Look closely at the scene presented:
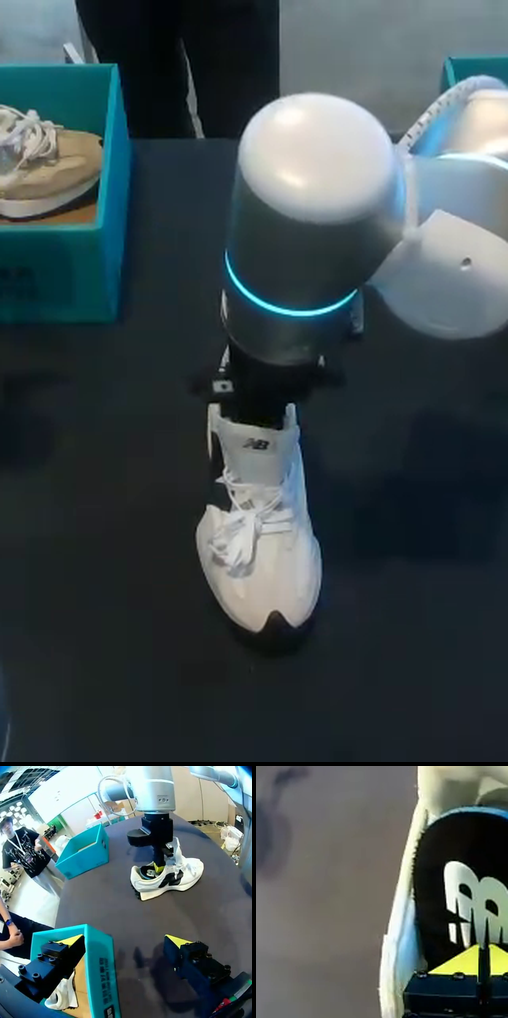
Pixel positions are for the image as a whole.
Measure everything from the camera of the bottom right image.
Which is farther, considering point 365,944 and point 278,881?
point 278,881

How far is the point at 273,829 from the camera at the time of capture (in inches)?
11.18

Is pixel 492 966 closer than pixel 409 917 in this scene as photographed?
Yes

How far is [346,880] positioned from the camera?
229 millimetres

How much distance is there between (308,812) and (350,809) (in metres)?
0.06

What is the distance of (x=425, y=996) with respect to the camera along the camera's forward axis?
3.02 inches

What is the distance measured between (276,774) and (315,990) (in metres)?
0.25

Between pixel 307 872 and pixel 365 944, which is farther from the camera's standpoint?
pixel 307 872

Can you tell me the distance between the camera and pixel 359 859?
0.733ft

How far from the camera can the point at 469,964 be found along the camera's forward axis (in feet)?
0.30

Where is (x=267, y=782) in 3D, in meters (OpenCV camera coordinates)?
(-0.163, -0.127, 0.301)

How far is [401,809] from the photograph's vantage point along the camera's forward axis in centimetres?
20.6

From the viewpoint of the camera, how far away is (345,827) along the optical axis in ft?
0.76

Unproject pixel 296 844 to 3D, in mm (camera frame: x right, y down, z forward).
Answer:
(-93, -44, 263)

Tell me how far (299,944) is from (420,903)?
190mm

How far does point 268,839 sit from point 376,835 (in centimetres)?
15.2

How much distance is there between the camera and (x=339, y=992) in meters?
0.24
